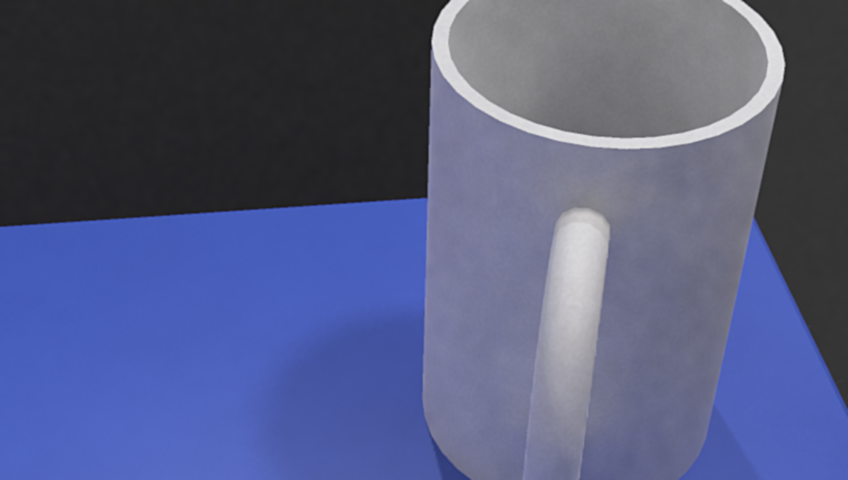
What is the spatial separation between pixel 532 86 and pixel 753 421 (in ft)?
0.308

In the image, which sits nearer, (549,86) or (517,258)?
(517,258)

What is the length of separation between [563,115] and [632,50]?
0.89 inches

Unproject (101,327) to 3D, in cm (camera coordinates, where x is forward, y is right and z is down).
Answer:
(35.2, -7.9, 2.1)

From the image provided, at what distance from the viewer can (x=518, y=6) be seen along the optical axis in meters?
0.298

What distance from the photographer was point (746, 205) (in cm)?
27.4

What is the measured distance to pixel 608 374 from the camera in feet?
0.931

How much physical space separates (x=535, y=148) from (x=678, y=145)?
0.081 feet

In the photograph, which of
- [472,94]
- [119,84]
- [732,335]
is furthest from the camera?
[119,84]

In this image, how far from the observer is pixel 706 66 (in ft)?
0.978

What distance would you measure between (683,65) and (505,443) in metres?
0.088

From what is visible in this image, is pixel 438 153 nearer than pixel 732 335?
Yes

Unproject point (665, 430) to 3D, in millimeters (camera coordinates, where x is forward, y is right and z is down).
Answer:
(301, 51, 40)

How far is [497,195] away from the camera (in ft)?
0.866

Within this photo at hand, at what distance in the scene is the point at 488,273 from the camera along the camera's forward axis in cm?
27.7

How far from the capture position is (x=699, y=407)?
306mm

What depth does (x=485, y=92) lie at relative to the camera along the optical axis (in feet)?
1.005

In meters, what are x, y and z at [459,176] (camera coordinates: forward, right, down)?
(0.271, 0.007, -0.012)

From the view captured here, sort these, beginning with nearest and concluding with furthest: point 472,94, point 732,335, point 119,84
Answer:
1. point 472,94
2. point 732,335
3. point 119,84

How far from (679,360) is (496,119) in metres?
0.068

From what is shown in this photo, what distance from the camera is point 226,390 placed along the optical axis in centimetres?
33.6

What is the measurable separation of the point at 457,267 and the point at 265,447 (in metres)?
0.070
